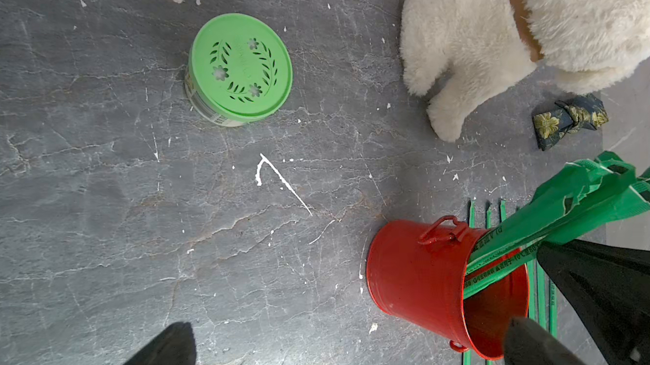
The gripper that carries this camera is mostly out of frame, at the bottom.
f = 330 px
After a 10cm push forward along its pointing axis, is the end effector still shy of the green-lidded jar at column 241, row 69? Reply YES or NO.
YES
State the lateral offset of the green-lidded jar at column 241, row 69 with respect to the gripper tips. A rough figure will do.
left: 7cm
To line the tool tip up with the green-lidded jar at column 241, row 69, do you move up or down in the image?
up
